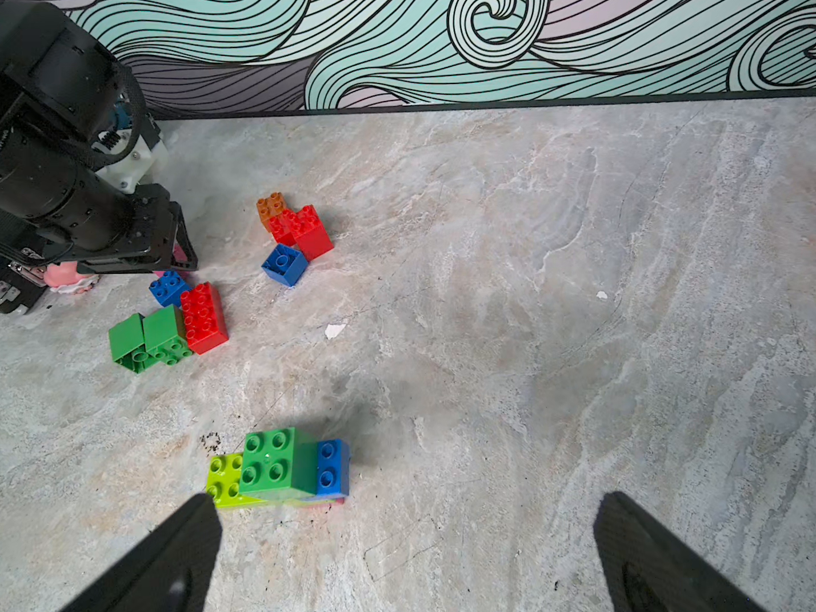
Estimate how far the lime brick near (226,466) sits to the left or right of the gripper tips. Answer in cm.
Something like 12.0 cm left.
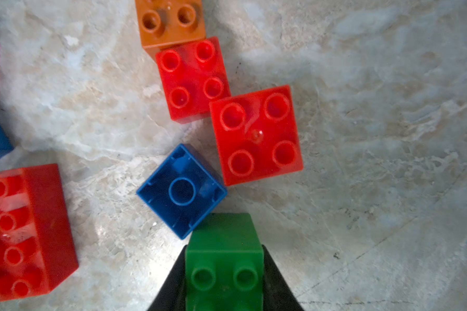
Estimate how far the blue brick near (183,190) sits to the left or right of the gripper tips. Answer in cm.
Something like 1.9 cm left.
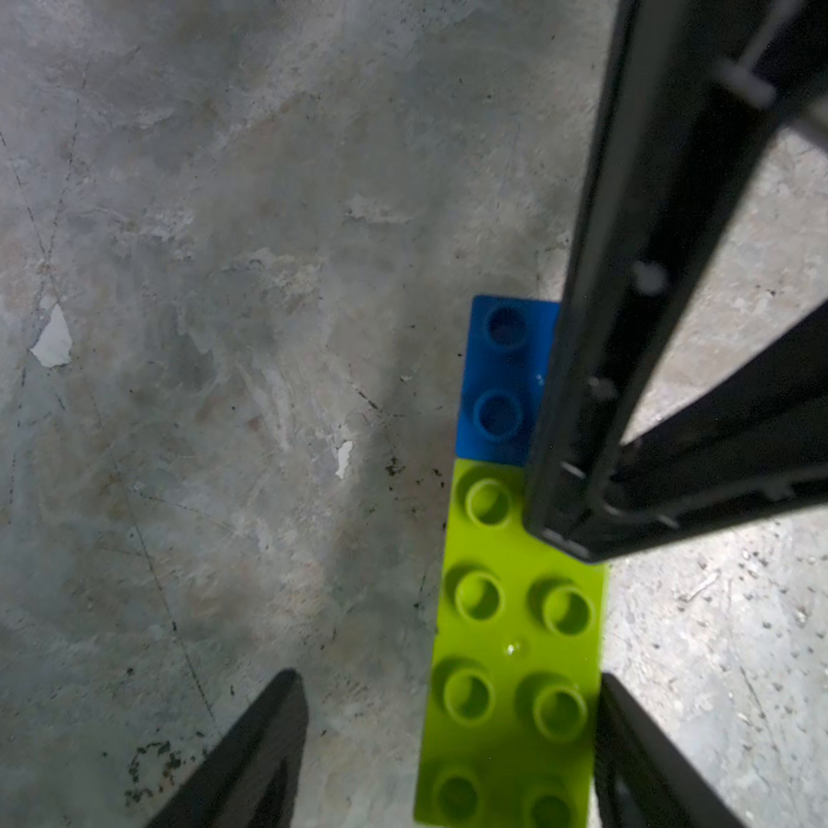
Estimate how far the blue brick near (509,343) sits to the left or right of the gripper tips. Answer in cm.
Something like 1.4 cm right.
